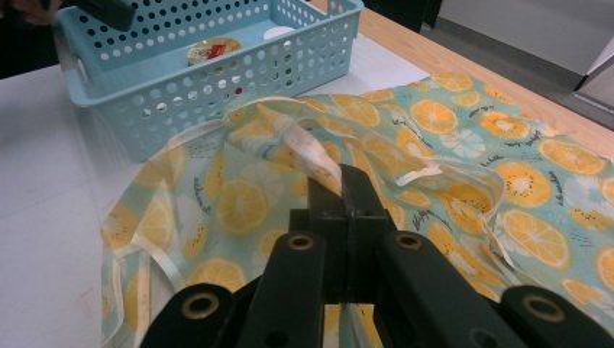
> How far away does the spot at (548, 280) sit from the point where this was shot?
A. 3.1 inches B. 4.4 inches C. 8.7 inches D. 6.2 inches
C.
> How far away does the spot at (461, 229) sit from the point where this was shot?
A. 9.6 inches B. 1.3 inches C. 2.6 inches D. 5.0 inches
A.
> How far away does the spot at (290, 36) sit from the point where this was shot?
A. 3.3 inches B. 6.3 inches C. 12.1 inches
C.
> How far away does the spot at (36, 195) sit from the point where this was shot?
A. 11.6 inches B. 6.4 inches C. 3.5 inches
A.
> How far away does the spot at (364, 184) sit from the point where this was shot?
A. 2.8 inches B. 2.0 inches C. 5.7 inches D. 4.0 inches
D.
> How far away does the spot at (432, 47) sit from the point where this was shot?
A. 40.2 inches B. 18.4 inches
B.
